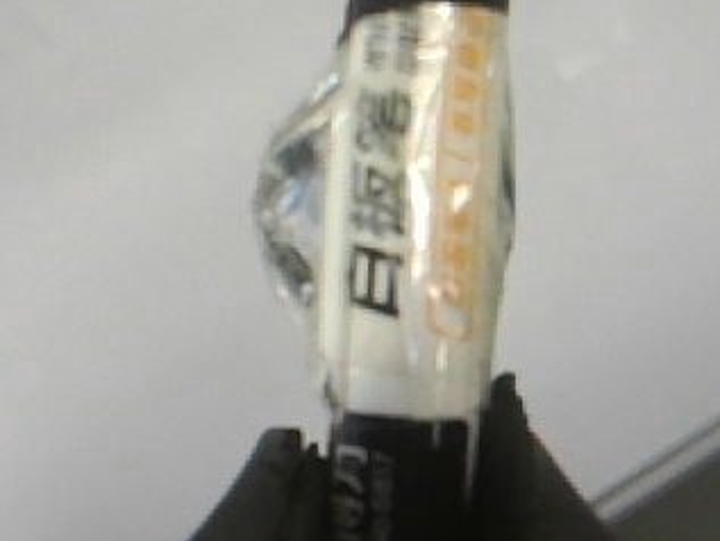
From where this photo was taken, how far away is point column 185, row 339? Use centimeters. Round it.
~33 cm
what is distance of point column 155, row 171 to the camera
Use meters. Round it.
~0.30 m
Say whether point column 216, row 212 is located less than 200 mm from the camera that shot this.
No
